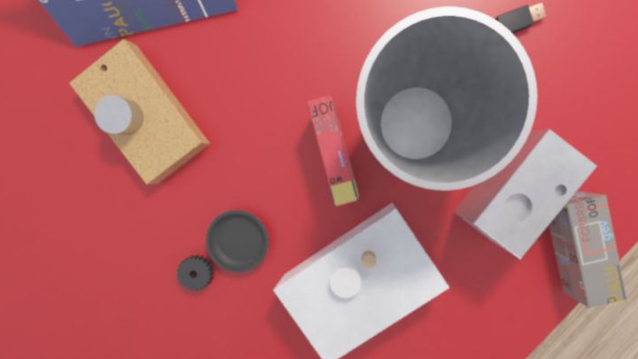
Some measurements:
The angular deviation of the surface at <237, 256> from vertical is 89 degrees.
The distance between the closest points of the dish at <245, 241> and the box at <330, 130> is 6.9 centimetres.
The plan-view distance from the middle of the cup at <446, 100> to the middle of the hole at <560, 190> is 11.0 centimetres.
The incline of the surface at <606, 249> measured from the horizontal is 0 degrees.
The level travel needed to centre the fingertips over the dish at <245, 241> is 10.8 centimetres.
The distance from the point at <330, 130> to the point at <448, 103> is 10.9 centimetres.
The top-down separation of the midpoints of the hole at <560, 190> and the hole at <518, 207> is 3.2 centimetres.
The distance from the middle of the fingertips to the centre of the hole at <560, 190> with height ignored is 17.6 centimetres.
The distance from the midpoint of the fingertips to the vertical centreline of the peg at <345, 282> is 1.3 centimetres.
